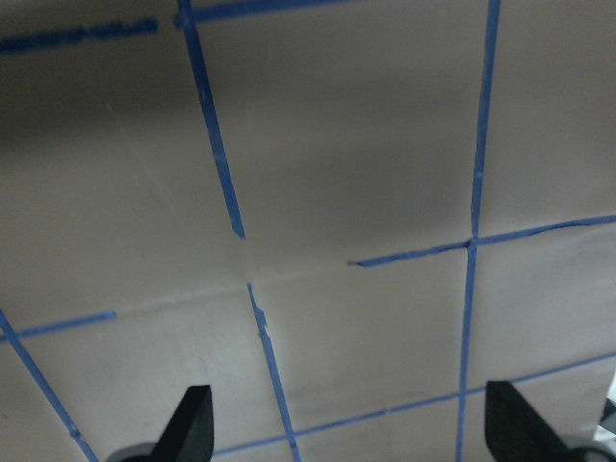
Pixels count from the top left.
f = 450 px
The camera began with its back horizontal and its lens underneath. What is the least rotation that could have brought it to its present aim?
26°
